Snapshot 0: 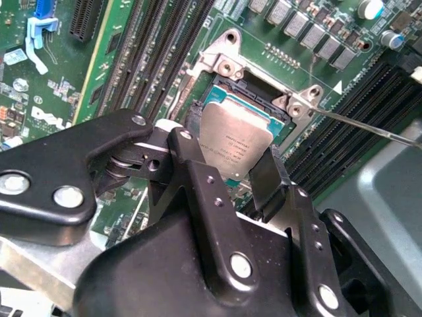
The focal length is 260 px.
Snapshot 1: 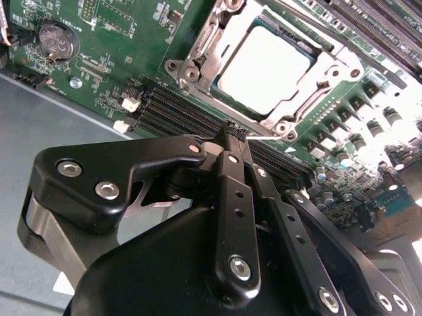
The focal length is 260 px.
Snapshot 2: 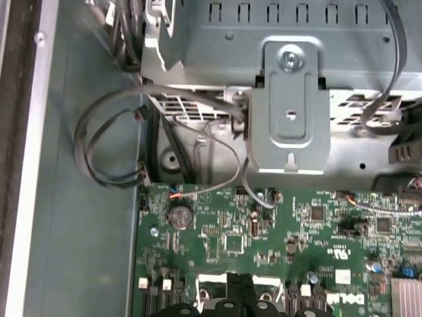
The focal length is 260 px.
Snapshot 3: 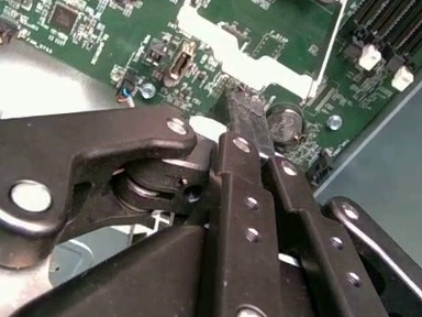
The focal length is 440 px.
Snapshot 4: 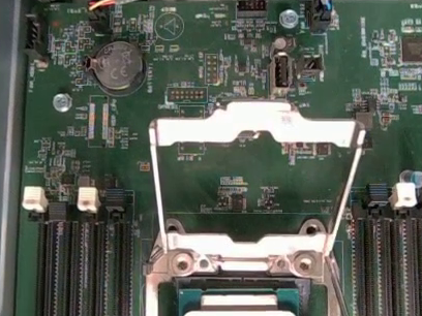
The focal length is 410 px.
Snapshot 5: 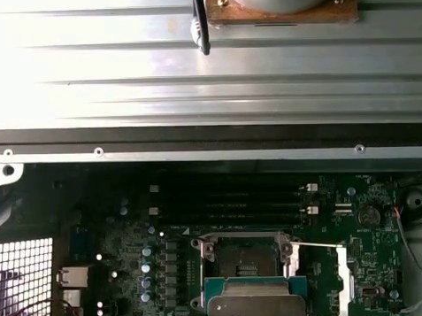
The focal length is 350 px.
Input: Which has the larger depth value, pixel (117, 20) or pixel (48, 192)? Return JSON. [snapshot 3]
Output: {"answer": "pixel (117, 20)"}
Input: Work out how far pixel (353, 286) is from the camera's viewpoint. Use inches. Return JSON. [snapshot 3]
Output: {"answer_in": 3.4}
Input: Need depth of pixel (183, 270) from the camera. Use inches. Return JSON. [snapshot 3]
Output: {"answer_in": 3.0}
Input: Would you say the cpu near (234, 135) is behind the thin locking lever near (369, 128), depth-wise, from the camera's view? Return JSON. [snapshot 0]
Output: {"answer": true}
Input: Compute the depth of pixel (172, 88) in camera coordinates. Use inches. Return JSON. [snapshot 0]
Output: {"answer_in": 5.8}
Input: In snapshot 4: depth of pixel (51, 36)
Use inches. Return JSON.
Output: {"answer_in": 6.8}
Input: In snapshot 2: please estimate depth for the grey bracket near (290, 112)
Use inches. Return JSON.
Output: {"answer_in": 6.2}
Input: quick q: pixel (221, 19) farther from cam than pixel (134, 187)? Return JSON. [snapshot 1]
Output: {"answer": true}
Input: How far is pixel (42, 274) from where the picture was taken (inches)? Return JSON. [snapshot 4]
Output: {"answer_in": 6.2}
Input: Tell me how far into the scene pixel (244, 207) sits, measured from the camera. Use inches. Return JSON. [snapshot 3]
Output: {"answer_in": 3.7}
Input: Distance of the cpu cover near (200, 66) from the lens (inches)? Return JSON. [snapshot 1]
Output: {"answer_in": 6.1}
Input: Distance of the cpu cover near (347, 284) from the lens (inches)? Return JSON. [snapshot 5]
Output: {"answer_in": 10.0}
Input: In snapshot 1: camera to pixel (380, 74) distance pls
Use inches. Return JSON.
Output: {"answer_in": 5.9}
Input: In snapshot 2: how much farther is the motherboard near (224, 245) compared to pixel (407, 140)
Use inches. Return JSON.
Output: {"answer_in": 2.0}
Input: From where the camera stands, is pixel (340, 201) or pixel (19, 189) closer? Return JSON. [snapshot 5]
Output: {"answer": "pixel (19, 189)"}
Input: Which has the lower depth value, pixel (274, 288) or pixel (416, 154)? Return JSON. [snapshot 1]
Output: {"answer": "pixel (274, 288)"}
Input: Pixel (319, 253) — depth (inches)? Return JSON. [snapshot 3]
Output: {"answer_in": 3.6}
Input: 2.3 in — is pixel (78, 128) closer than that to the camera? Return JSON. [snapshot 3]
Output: {"answer": false}
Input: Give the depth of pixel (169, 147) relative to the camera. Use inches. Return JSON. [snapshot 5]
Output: {"answer_in": 7.2}
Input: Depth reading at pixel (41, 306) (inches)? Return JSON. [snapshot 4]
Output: {"answer_in": 6.2}
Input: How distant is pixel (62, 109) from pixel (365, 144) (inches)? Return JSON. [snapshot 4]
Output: {"answer_in": 4.9}
